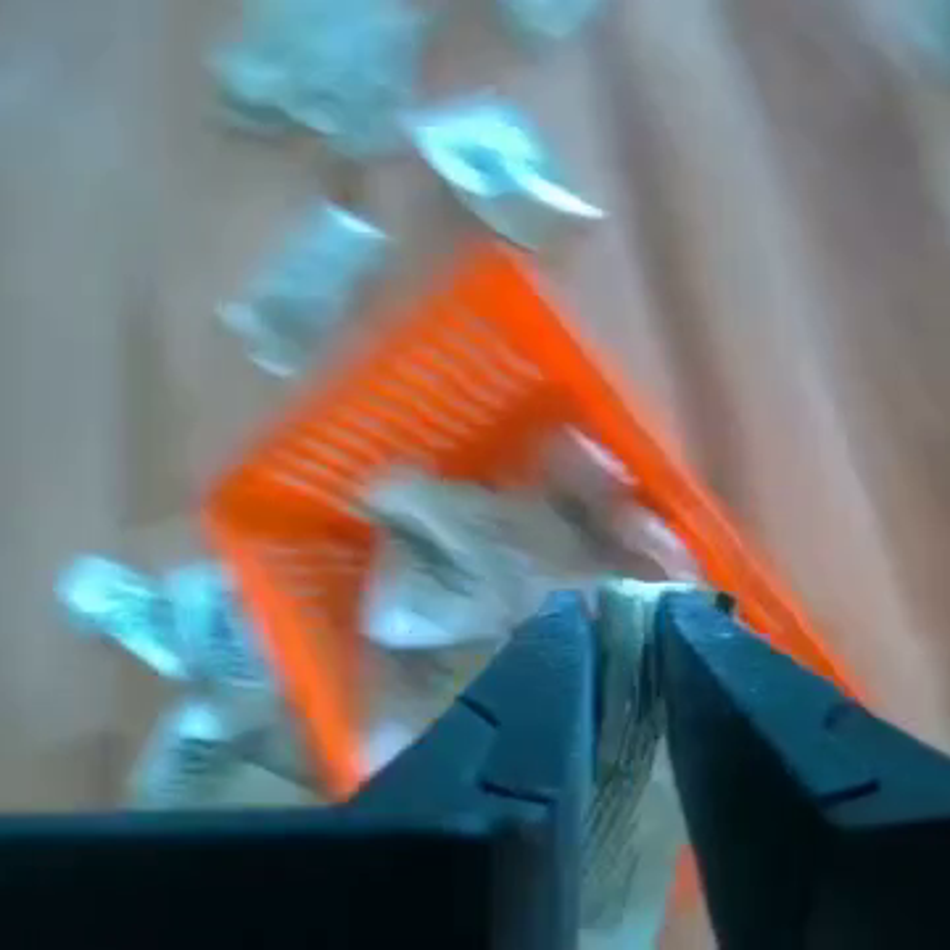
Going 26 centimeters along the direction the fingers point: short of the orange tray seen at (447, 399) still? no
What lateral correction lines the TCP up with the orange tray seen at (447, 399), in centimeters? Close to 4 centimeters to the left.
